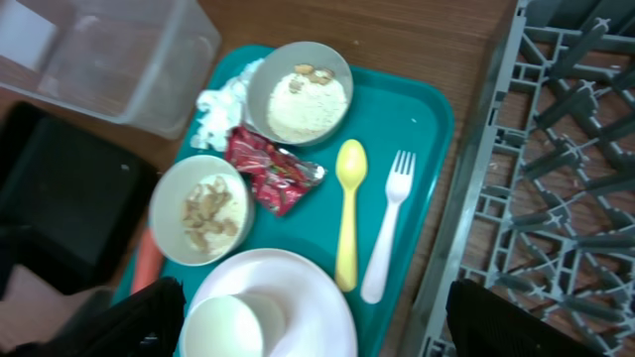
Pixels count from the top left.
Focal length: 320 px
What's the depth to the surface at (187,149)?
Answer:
Around 41.6 cm.
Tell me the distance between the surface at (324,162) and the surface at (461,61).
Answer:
Around 19.3 cm.
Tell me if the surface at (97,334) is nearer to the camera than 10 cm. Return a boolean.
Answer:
True
